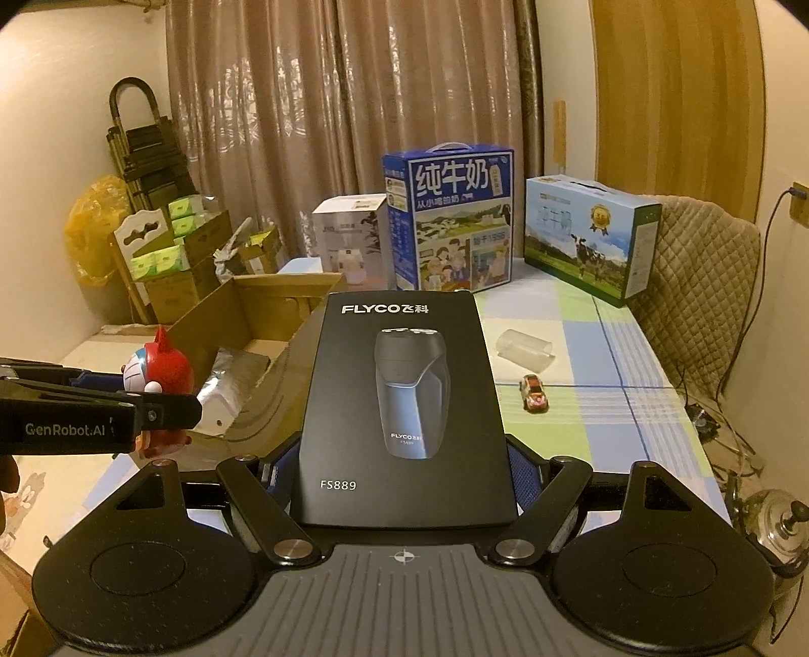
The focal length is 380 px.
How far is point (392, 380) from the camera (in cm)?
14.0
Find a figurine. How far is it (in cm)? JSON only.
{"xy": [155, 368], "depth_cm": 17.7}
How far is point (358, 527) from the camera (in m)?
0.101
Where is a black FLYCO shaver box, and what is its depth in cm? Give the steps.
Pixel: (403, 423)
Endpoints: (306, 409), (499, 410)
Apparent span = √((499 - 306)² + (410 - 409)²) = 193 px
Physical span ≈ 6.9 cm
Depth = focal length × physical span / apparent span = 380 × 6.9 / 193 = 13.6 cm
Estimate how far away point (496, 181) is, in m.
0.623
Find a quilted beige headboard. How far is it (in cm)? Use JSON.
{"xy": [692, 309], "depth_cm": 75.2}
